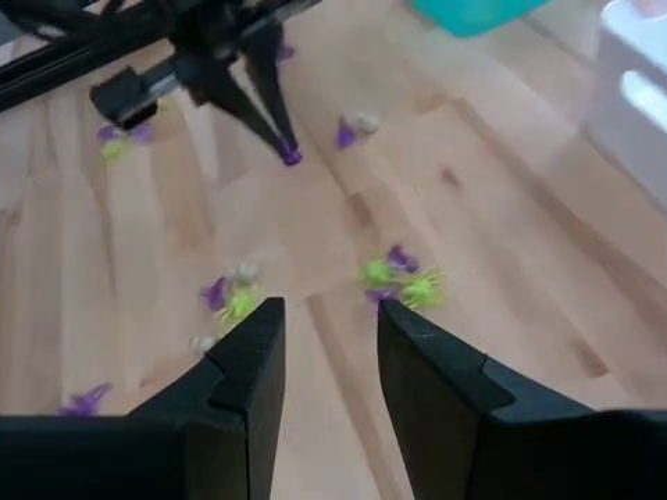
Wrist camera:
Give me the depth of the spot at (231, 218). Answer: Approx. 14 inches
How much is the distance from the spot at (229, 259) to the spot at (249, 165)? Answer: Approx. 4 inches
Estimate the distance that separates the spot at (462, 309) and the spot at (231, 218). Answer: Approx. 7 inches
